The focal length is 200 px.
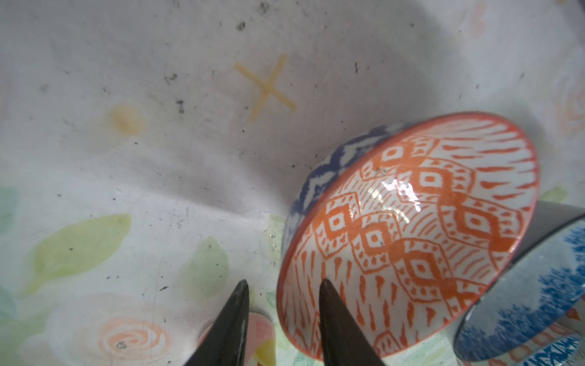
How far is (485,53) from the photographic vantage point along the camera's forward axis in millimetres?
119

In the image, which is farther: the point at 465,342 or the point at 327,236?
the point at 465,342

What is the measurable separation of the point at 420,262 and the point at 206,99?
0.148m

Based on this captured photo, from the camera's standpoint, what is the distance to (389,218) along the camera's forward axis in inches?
5.20

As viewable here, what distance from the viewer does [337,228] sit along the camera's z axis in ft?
0.424

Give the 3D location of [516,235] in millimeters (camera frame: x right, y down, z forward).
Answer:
(108, 26, 96)

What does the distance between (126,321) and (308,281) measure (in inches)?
4.68

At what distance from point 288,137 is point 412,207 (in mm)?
87

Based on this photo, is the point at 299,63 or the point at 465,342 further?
the point at 465,342

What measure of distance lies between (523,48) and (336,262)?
166mm

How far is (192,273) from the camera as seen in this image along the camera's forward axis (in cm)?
12.8

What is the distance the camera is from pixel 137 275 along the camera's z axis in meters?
0.119

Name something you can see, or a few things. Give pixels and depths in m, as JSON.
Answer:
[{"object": "patterned bowl", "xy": [411, 222], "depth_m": 0.129}, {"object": "table", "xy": [158, 159], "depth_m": 0.098}]

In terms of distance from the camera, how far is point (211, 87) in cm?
9.2

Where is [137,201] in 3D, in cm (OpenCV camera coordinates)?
(-7.4, 1.2, 10.3)

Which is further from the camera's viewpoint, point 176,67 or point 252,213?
point 252,213

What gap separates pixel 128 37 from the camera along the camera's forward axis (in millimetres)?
79

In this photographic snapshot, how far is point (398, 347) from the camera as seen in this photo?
11.0 centimetres
